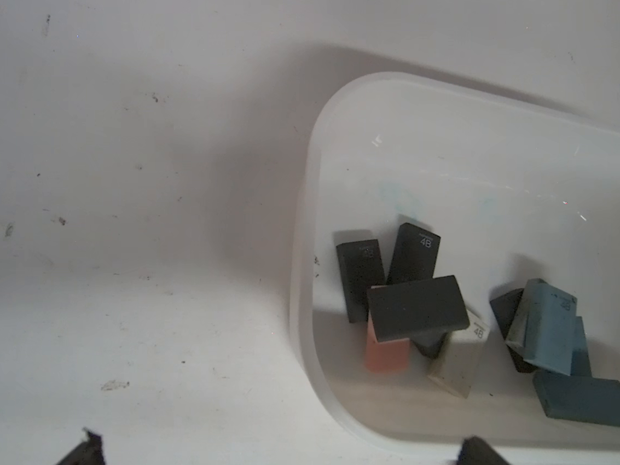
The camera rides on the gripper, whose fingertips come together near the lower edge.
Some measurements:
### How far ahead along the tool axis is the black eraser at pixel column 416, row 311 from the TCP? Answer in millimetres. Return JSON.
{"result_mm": 88}

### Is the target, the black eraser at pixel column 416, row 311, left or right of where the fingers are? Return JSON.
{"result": "right"}

